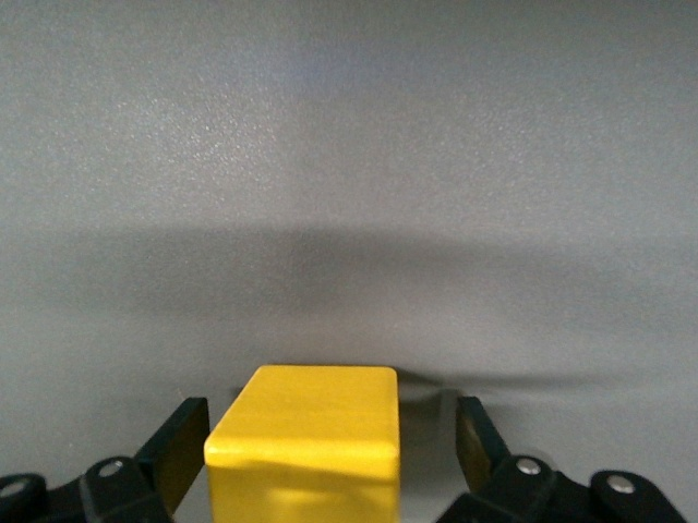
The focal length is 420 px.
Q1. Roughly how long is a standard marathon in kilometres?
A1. About 42 kilometres

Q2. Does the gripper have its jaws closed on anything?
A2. No, there is a visible gap between the jaws and the object that sits between them.

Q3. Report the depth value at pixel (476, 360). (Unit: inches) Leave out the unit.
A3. 5.9

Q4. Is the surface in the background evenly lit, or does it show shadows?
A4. It shows soft, darker shadow bands along with some lighter, shinier areas.

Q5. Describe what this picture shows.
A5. A yellow block with rounded edges sits between two black gripper fingers, in front of a plain grey surface.

